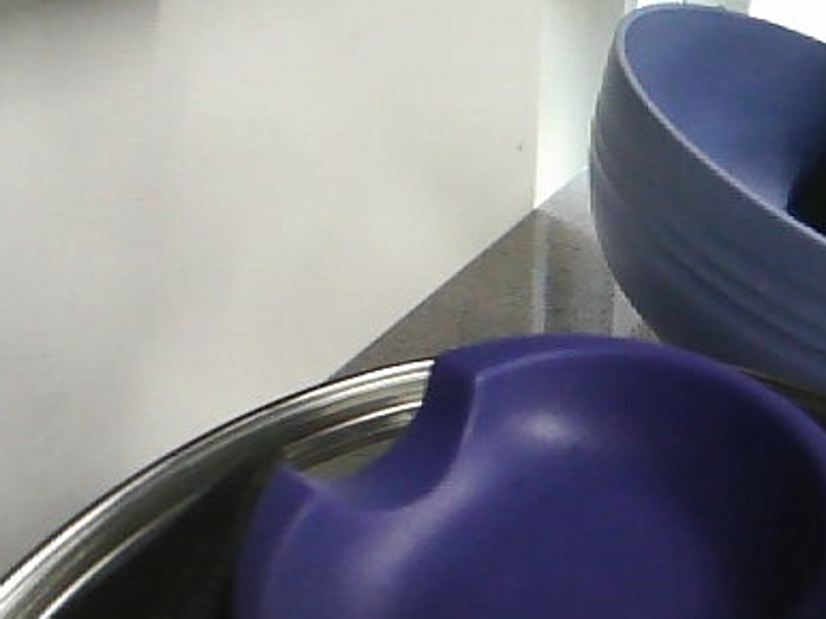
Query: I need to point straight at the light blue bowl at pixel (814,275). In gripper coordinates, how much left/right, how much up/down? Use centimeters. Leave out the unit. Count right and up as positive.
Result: [6.2, -2.4]
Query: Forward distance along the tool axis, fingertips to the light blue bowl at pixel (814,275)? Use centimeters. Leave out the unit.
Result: 12.7
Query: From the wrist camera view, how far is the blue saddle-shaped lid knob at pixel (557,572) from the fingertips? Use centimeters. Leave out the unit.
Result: 1.8
